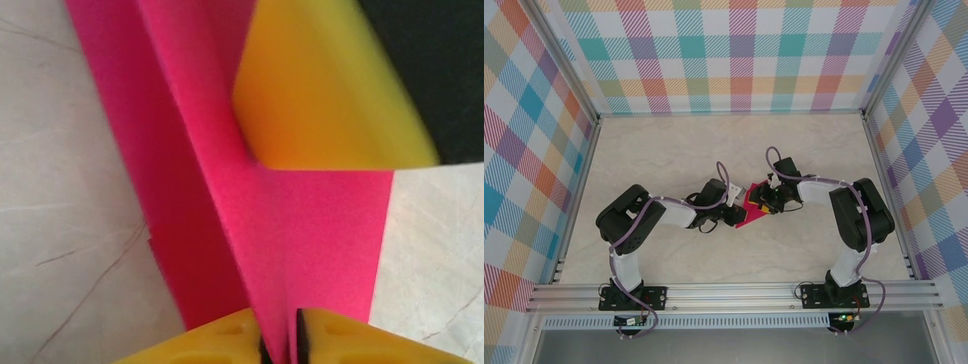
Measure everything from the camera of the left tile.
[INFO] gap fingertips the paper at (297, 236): 3 cm
